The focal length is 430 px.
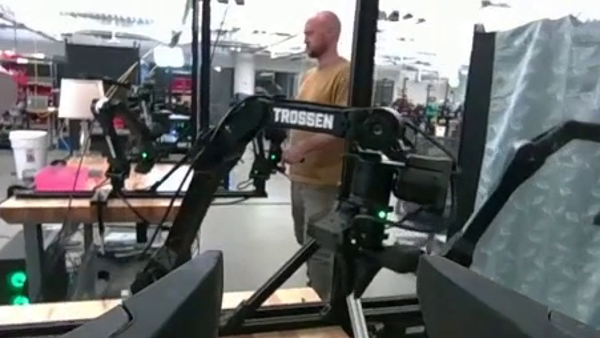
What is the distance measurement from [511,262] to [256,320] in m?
2.237

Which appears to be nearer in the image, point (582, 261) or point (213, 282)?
point (213, 282)

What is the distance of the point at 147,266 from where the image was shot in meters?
0.744

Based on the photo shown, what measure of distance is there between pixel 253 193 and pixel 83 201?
73.4 centimetres

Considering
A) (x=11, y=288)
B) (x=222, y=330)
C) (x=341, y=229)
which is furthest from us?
(x=11, y=288)

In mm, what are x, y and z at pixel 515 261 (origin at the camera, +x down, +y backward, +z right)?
(556, -2562, 1290)

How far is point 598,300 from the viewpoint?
7.058 feet

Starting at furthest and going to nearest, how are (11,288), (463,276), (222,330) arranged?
1. (11,288)
2. (222,330)
3. (463,276)

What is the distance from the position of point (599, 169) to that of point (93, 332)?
258.4 centimetres

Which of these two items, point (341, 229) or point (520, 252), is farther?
point (520, 252)

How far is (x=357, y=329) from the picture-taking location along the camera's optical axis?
80.4cm

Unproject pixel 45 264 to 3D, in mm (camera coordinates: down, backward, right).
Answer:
(413, -1807, -1104)

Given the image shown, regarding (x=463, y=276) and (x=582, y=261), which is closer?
(x=463, y=276)

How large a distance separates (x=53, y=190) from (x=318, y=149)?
1170mm

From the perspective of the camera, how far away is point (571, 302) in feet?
7.445

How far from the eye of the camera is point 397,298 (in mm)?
959

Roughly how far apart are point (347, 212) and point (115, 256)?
8.094ft

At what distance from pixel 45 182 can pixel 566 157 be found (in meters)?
2.577

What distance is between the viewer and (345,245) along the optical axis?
0.600m

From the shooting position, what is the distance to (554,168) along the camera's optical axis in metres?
2.345

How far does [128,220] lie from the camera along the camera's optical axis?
5.644 feet

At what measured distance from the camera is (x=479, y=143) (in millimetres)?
2707

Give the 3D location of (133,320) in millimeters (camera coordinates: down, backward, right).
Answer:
(24, -66, -27)
